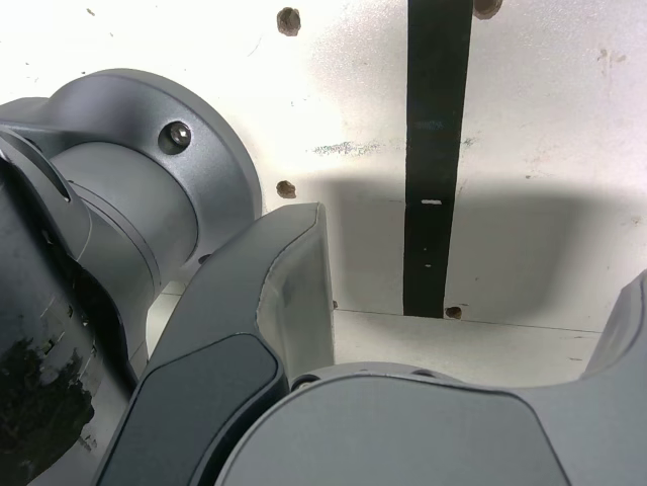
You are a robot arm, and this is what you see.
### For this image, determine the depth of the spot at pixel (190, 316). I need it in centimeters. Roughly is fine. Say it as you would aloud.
eight centimetres

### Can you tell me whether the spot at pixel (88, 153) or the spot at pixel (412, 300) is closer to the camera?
the spot at pixel (88, 153)

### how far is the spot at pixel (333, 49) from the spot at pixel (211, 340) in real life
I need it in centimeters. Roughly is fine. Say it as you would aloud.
eleven centimetres

